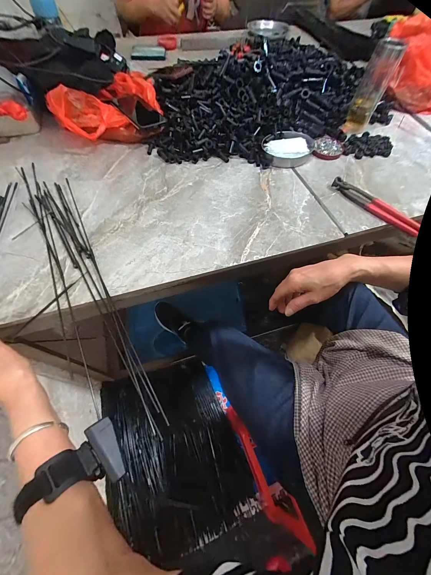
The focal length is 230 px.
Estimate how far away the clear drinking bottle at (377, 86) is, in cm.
58.4
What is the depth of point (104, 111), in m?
0.539
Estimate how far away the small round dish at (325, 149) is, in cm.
60.6
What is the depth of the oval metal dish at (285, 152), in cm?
58.9
